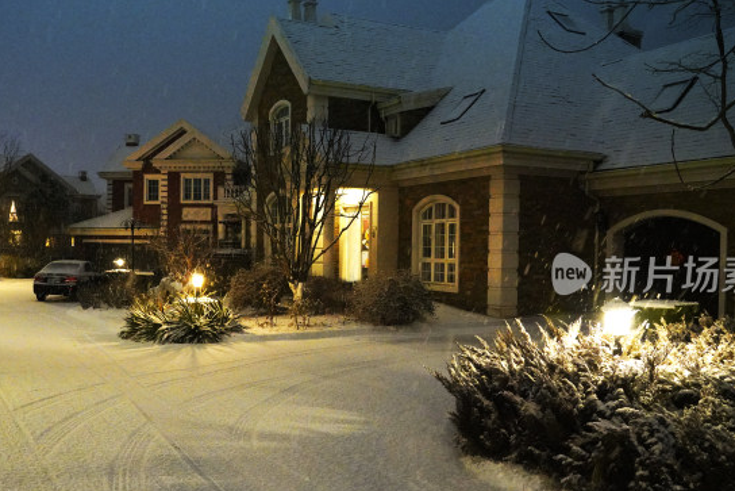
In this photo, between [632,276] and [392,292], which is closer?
[392,292]

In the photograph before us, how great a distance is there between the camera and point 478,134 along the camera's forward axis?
700 inches

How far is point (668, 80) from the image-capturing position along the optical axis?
61.9ft

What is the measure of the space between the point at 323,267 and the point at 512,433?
15.6m

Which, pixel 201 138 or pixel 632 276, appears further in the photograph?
pixel 201 138

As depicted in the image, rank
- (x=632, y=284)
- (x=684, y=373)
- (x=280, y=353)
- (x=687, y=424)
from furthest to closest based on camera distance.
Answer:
1. (x=632, y=284)
2. (x=280, y=353)
3. (x=684, y=373)
4. (x=687, y=424)

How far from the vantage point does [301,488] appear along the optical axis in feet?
16.7

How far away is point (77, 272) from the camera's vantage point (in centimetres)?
2313

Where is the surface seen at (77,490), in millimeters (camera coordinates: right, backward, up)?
(-2080, -4889, -1756)

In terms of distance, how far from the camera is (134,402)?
7758 mm

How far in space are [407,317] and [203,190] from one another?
906 inches

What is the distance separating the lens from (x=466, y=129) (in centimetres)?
1858

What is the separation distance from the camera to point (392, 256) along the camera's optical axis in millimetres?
20061

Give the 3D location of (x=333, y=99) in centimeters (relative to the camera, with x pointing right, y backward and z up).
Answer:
(-105, -2130, 433)

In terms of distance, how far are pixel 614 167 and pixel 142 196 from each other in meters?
26.9

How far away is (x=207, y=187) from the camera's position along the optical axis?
117ft

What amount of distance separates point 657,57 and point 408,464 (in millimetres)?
18184

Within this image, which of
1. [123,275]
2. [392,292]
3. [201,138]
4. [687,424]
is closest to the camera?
[687,424]

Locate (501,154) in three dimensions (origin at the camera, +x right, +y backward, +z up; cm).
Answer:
(303, -1653, 205)

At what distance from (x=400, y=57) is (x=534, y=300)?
396 inches

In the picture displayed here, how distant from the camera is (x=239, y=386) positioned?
8812 millimetres

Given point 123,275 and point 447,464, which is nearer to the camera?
point 447,464

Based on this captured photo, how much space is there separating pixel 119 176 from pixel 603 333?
4070cm
